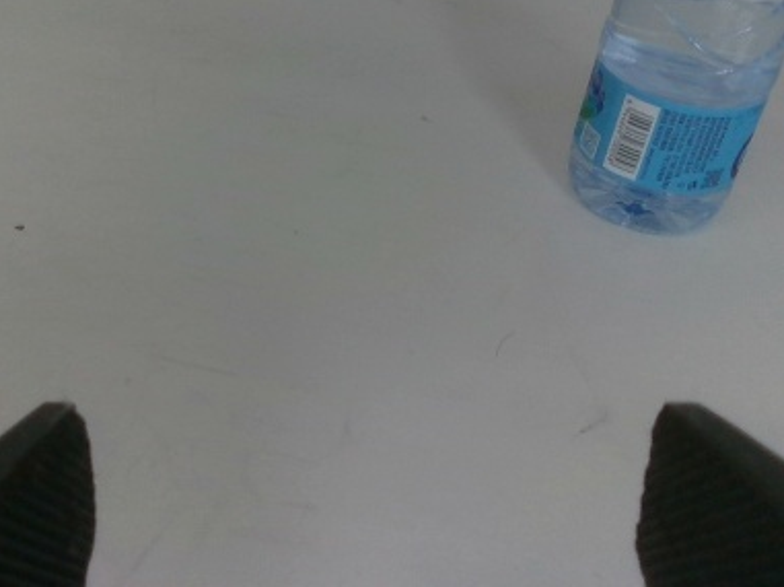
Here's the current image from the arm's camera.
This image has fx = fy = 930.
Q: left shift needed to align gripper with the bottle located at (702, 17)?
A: No.
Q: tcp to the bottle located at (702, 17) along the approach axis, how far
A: It's 0.225 m.
